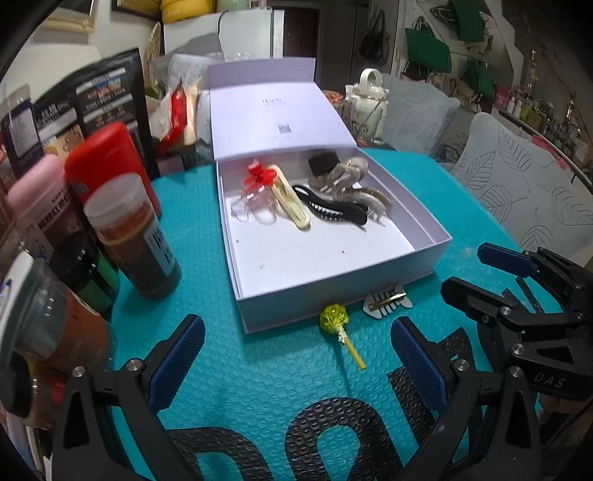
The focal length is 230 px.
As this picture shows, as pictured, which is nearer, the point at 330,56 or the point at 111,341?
the point at 111,341

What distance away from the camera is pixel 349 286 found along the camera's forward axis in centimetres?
18.5

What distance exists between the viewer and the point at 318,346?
184 mm

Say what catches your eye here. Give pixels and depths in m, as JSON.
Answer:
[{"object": "open lavender box", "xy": [333, 289], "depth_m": 0.178}, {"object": "spice bottle", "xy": [133, 236], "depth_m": 0.148}, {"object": "white fishbone clip", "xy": [387, 300], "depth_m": 0.211}, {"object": "red canister", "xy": [108, 162], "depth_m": 0.176}, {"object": "yellow-green lollipop", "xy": [339, 322], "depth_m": 0.176}]

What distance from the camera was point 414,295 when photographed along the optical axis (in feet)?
0.717

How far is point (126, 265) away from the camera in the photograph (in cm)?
16.0

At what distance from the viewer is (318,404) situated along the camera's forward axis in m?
0.149

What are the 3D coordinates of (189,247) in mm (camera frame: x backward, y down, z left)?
(-252, -4, 127)

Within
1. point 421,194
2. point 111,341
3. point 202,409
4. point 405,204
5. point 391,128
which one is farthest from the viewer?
point 391,128

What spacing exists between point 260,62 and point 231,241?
37.2cm

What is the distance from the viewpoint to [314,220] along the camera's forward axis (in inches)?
11.31

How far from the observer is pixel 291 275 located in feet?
0.756

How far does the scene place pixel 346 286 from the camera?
18.3 cm

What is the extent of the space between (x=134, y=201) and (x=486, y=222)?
51.0 centimetres

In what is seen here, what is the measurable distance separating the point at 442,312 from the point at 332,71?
3.583m

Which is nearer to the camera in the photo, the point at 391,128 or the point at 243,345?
the point at 243,345

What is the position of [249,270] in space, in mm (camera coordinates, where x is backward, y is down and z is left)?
(-232, 21, 47)

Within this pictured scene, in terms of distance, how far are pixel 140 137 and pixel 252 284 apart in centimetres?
30.4
